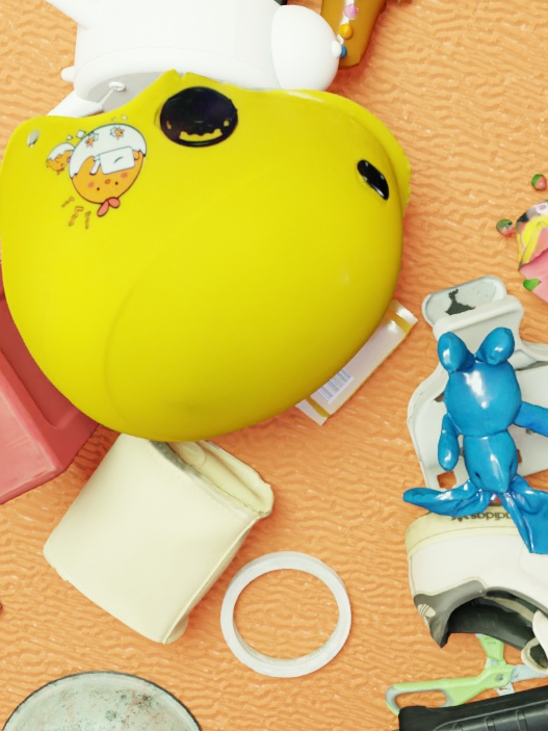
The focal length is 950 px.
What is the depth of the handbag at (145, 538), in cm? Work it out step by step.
Edges: (219, 446), (104, 611)
Actual size ≈ 13.4 cm
Size in the image = √((219 - 104)² + (611 - 446)²) = 201 px
Distance = focal length × actual size / size in the image = 950 × 13.4 / 201 = 63.3 cm
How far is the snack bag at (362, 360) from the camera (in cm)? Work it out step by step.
Edges: (408, 310), (308, 417)
Actual size ≈ 9.9 cm
Size in the image = √((408 - 308)² + (417 - 310)²) = 146 px
Distance = focal length × actual size / size in the image = 950 × 9.9 / 146 = 64.4 cm
